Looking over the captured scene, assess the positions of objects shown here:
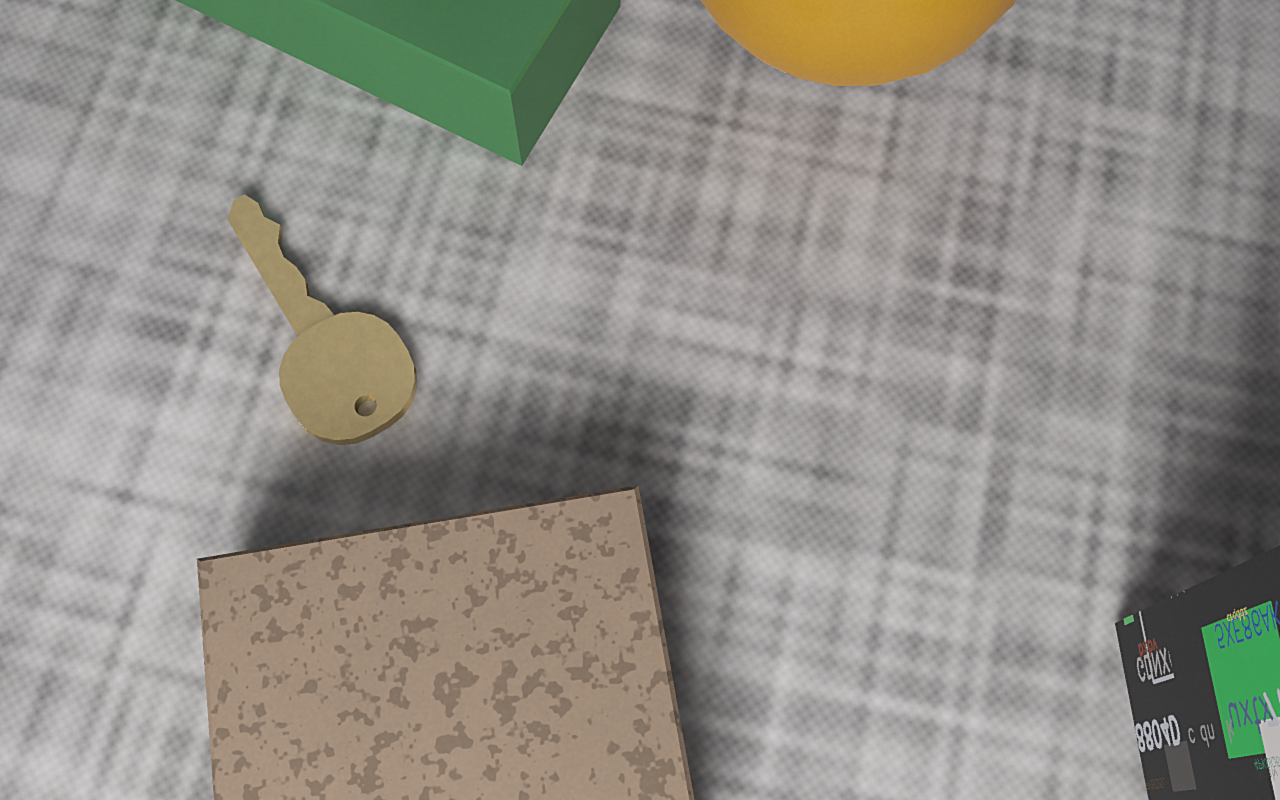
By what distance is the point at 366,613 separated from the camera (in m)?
0.21

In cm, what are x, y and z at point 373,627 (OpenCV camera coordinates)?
(-4.2, 3.6, 21.2)

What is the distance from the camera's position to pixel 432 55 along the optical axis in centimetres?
23.9

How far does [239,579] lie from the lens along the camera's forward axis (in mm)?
214

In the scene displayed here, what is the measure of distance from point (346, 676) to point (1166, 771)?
0.13 meters

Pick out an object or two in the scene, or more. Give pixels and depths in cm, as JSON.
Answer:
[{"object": "key", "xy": [328, 347], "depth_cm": 24.6}]

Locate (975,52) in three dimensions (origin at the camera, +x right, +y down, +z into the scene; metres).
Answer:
(0.067, -0.069, 0.270)

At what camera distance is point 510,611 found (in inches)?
8.38

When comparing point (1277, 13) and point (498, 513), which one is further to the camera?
point (1277, 13)

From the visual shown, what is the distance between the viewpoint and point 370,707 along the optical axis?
8.19 inches

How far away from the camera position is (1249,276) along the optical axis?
255mm

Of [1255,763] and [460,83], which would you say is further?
[460,83]

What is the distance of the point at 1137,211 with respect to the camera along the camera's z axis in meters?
0.26

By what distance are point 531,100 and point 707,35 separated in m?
0.04

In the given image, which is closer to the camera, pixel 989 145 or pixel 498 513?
pixel 498 513

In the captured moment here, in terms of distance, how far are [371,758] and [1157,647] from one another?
12.4cm

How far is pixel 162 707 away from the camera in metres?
0.23

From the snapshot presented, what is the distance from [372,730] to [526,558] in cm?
3.5
